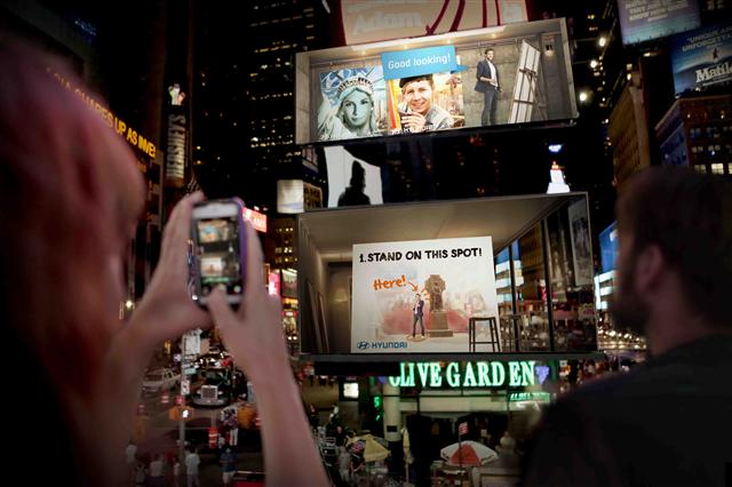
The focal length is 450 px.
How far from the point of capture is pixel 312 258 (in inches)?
456

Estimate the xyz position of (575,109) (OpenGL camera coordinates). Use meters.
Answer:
(4.99, 3.20, -10.63)

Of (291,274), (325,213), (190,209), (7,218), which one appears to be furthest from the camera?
(291,274)

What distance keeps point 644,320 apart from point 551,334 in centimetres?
1042

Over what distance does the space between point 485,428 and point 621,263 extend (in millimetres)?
15226

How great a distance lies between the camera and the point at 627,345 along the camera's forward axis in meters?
61.6

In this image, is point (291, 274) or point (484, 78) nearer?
point (484, 78)

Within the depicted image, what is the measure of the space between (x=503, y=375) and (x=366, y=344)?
384 centimetres

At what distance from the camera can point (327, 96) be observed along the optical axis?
12031mm

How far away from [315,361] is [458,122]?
6.80m

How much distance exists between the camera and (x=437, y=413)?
15977 mm

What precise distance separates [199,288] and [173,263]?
0.10 meters

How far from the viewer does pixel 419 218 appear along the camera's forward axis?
412 inches

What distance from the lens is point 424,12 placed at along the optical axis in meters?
11.5

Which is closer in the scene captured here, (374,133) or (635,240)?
(635,240)

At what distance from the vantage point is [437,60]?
11203mm

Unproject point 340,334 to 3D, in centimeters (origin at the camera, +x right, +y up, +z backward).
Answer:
(-78, -274, -1347)

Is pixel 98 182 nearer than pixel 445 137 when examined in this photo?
Yes

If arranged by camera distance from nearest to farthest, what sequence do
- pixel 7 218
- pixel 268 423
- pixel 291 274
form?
pixel 7 218
pixel 268 423
pixel 291 274

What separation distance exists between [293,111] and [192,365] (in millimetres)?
35209

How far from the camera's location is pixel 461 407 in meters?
15.6

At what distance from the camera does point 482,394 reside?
15414 millimetres

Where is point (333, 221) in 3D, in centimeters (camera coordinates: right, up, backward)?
(-78, 53, -1065)
